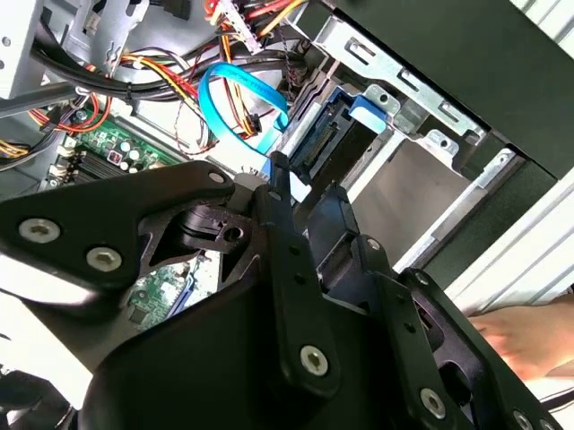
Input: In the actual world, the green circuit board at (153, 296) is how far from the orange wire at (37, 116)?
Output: They're about 206 millimeters apart.
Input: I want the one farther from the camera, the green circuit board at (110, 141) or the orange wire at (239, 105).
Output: The green circuit board is further.
